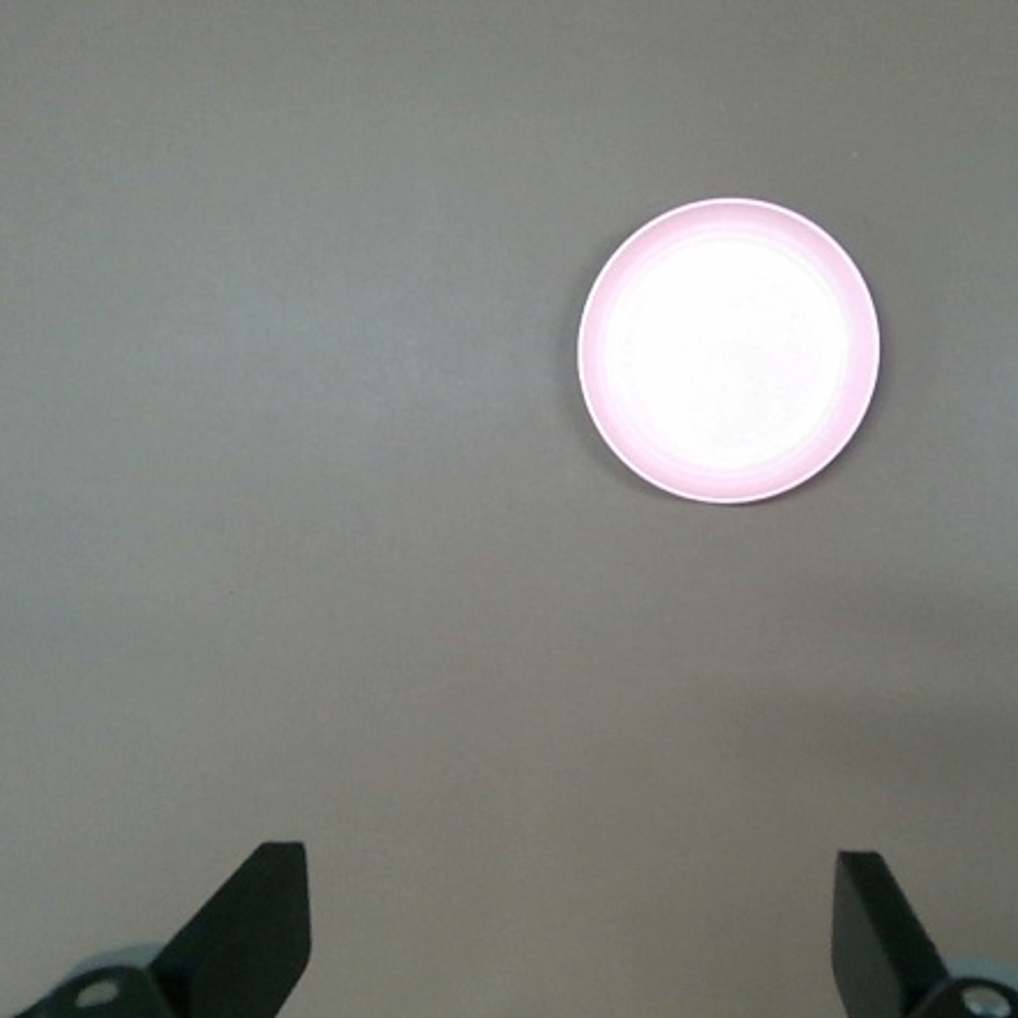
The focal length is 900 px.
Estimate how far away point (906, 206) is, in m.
0.60
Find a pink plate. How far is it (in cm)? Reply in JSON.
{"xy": [730, 322], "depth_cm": 60.6}
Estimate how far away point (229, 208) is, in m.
0.62
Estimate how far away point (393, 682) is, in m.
0.65
